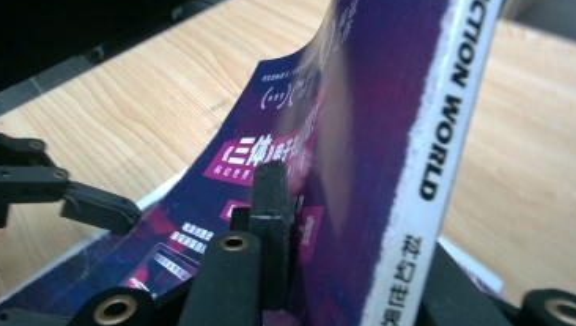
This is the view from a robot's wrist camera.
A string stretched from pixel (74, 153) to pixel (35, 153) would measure 0.111 m.
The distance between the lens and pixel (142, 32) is 1.404 m.
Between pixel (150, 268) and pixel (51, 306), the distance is 0.054 m.
